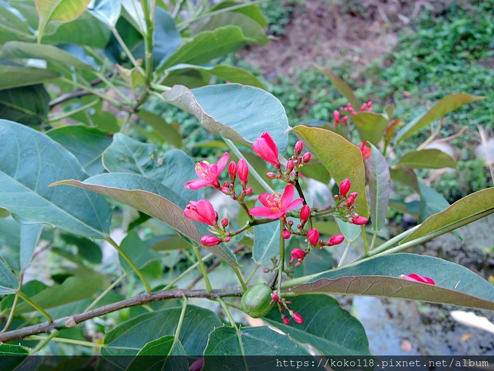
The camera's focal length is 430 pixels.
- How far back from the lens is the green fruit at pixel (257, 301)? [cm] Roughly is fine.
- 19 cm
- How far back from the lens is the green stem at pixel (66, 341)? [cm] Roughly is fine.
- 22 cm
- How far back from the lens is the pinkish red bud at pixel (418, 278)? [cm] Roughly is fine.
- 17 cm
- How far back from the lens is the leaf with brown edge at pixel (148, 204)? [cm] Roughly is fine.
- 19 cm
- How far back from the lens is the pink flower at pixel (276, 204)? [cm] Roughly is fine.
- 19 cm
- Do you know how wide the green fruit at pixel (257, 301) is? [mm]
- 14 mm
